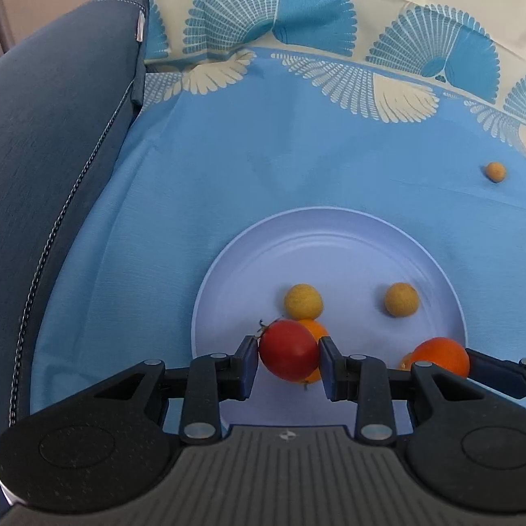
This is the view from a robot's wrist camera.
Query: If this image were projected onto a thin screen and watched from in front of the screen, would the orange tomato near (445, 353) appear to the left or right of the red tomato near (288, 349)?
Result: Right.
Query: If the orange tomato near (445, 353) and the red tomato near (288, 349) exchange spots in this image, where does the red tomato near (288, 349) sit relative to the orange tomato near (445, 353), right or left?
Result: Right.
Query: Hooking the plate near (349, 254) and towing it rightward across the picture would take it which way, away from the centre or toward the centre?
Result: Away from the centre.
